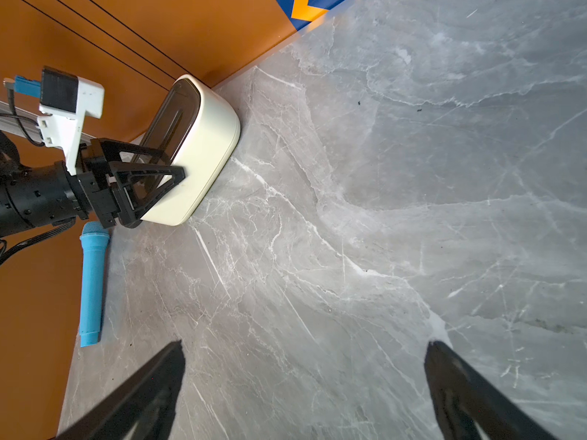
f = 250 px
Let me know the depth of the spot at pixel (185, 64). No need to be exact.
44 centimeters.
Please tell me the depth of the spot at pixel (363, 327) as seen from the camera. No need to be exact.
22 centimeters.
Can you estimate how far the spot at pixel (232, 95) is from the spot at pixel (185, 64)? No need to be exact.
11 centimeters.
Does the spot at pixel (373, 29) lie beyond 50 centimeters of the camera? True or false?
False.
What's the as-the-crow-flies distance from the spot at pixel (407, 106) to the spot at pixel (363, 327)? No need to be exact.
20 centimeters.
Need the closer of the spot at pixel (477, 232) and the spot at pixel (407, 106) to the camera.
The spot at pixel (477, 232).
